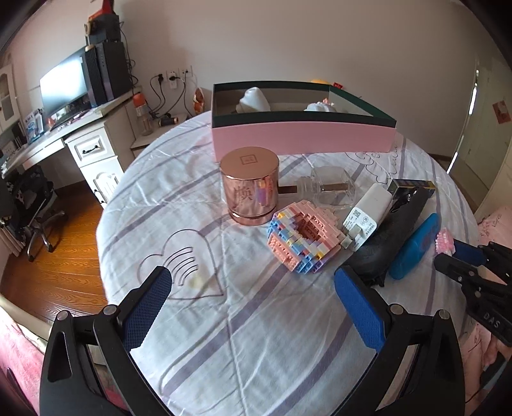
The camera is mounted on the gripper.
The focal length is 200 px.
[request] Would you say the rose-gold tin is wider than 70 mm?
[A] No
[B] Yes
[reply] A
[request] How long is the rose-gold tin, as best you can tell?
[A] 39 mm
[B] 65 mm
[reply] B
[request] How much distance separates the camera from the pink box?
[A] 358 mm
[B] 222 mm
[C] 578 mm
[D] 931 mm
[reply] B
